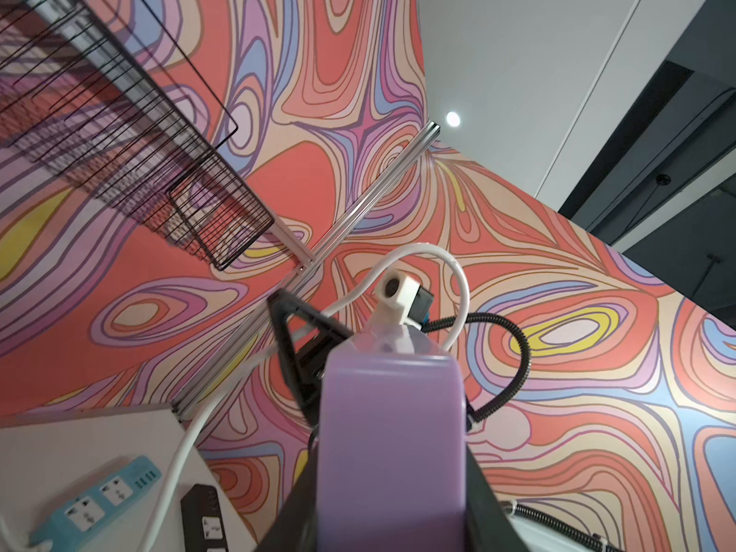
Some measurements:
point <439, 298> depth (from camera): 736 mm
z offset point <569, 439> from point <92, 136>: 227 mm
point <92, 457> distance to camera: 515 mm
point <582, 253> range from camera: 692 mm
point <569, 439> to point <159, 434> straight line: 827 mm
